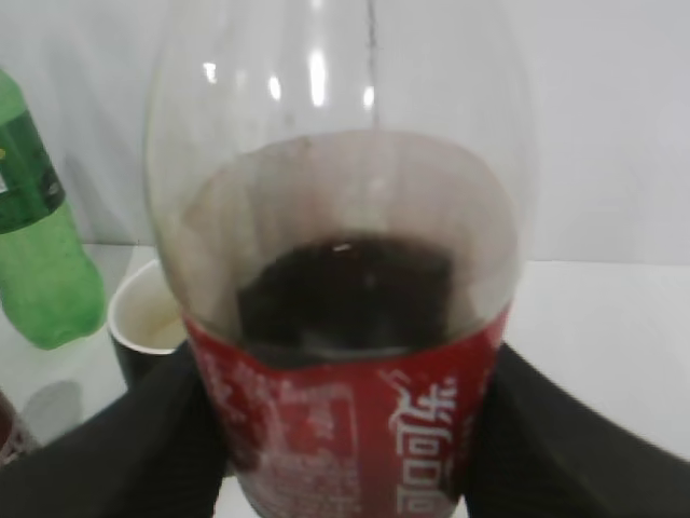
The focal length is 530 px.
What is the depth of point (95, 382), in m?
0.316
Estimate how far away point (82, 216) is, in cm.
42.9
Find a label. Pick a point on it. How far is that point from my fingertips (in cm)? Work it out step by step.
Where the fingertips would meet: at (342, 350), depth ≈ 12.1 cm
Label: at (358, 439), depth ≈ 7.6 cm
Forward = object depth - fingertip depth = 7.6 - 12.1 = -4.5 cm
Right of the fingertips ≈ 0.3 cm
Down from the fingertips ≈ 0.3 cm
Distance = √(forward² + right² + down²) = √((-4.5)² + 0.3² + 0.3²) = 4.5 cm
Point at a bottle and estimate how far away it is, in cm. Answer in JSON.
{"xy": [51, 285], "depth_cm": 31.4}
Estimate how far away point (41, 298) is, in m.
0.314
